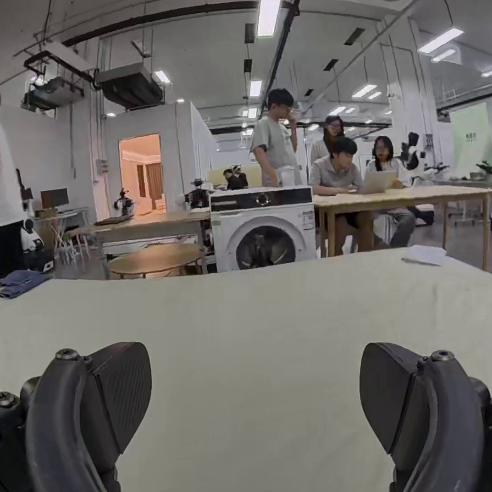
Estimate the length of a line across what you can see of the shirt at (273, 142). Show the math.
Real size ≈ 43.5 cm
Opposite edges: (254, 127), (296, 160)
Apparent size = √((296 - 254)² + (160 - 127)²) = 53 px
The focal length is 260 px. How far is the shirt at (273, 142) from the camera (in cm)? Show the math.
Distance from the camera = focal length × real size / apparent size = 260 × 43.5 / 53 = 213.4 cm
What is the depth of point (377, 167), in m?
2.457
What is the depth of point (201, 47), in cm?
636.4
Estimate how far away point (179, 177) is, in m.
6.121
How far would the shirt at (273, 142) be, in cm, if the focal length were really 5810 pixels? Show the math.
Distance from the camera = focal length × real size / apparent size = 5810 × 43.5 / 53 = 4768.6 cm
